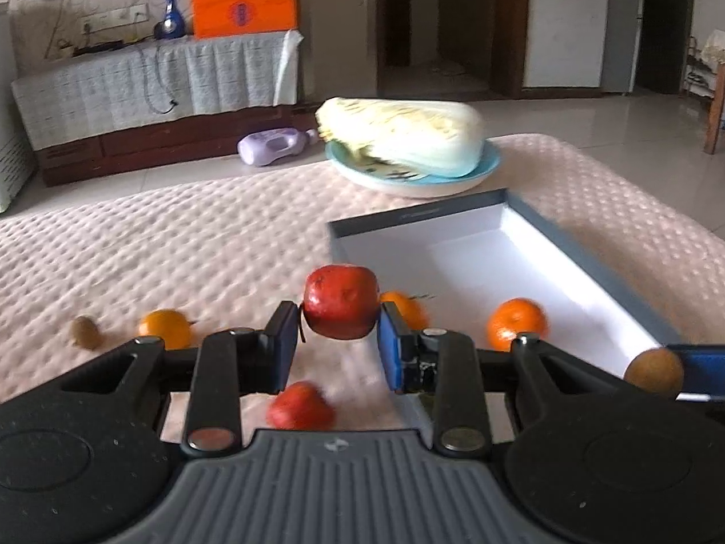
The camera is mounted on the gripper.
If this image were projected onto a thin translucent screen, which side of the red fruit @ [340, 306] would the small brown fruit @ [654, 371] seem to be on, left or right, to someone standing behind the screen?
left
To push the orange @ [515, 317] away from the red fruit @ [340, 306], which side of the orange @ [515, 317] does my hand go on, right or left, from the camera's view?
left
